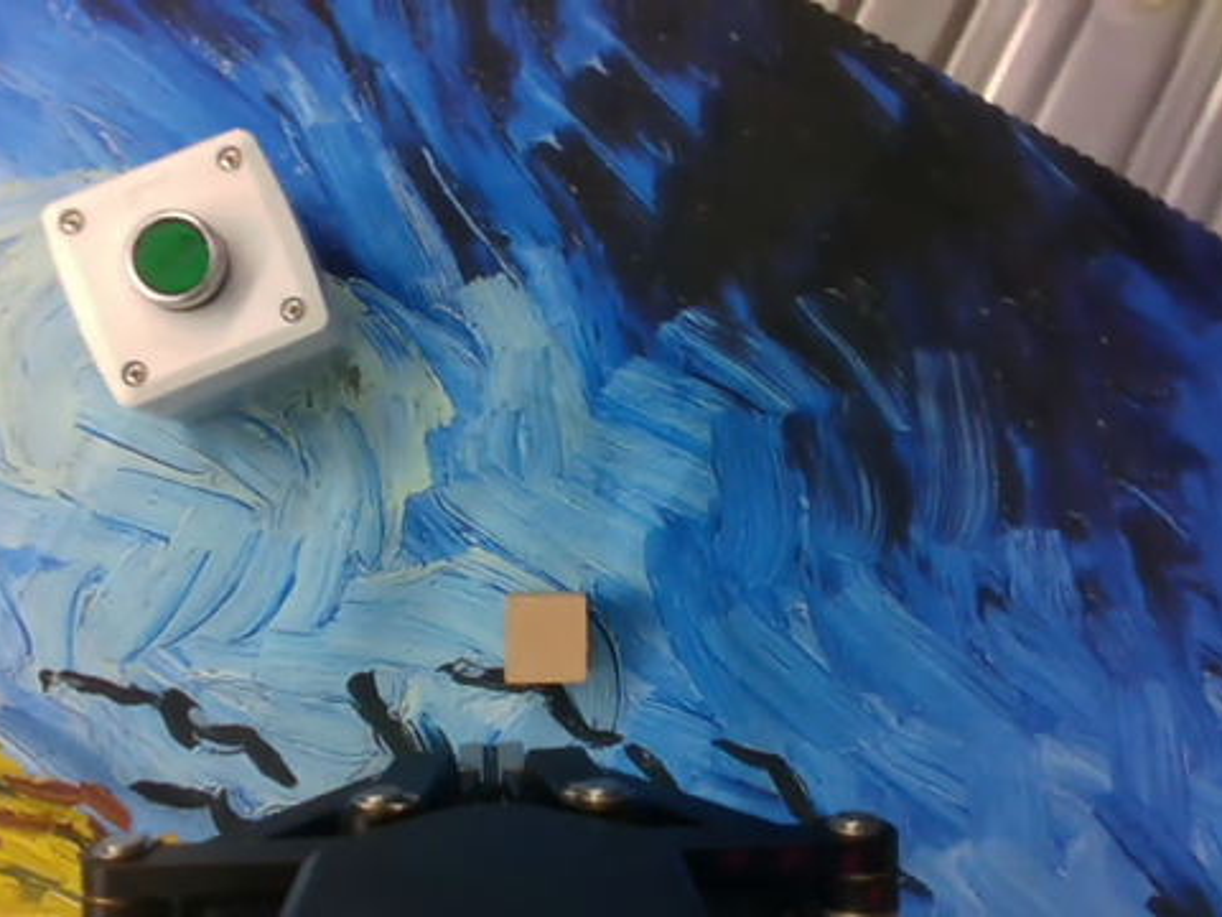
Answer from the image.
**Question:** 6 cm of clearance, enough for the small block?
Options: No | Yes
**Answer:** Yes

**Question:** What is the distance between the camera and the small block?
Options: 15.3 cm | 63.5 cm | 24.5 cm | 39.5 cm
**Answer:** 39.5 cm

